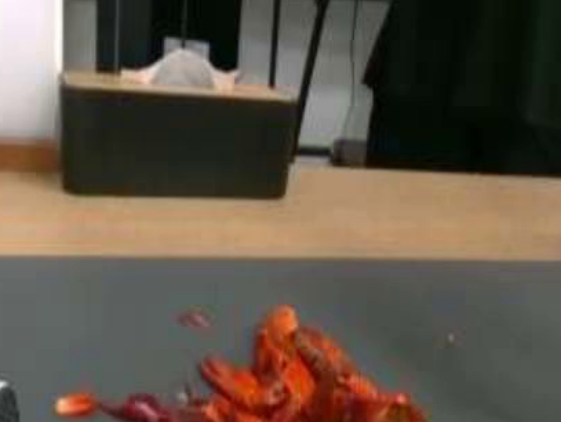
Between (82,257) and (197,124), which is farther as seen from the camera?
(197,124)

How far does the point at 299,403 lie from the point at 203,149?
339 millimetres

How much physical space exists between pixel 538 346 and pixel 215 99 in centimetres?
33.3

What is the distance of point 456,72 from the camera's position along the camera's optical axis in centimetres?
131.2

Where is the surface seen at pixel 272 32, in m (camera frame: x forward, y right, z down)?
(2.539, -0.035, -0.485)

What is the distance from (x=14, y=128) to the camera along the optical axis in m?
0.667

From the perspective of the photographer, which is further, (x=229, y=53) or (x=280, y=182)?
(x=229, y=53)

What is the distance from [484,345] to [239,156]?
289mm

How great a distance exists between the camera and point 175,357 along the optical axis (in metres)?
0.408

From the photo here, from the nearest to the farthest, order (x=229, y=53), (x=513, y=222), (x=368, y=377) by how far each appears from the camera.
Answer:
1. (x=368, y=377)
2. (x=513, y=222)
3. (x=229, y=53)

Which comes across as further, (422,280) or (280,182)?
(280,182)

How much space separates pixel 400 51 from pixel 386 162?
0.162 metres

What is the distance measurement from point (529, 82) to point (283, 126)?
2.443 ft

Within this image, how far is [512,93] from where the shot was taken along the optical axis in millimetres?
1291

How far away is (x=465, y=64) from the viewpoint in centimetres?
129.7

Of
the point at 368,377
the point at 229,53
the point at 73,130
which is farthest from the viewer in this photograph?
the point at 229,53

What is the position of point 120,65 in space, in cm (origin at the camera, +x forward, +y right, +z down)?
(84.9, -20.1, -13.5)

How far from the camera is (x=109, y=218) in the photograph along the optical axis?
592mm

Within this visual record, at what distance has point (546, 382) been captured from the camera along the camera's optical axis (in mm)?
450

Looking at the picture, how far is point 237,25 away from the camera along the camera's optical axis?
2566 mm

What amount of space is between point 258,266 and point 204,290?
63mm

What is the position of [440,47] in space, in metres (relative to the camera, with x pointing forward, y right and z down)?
(1.319, 0.298, -0.226)

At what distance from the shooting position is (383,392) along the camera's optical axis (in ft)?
1.350
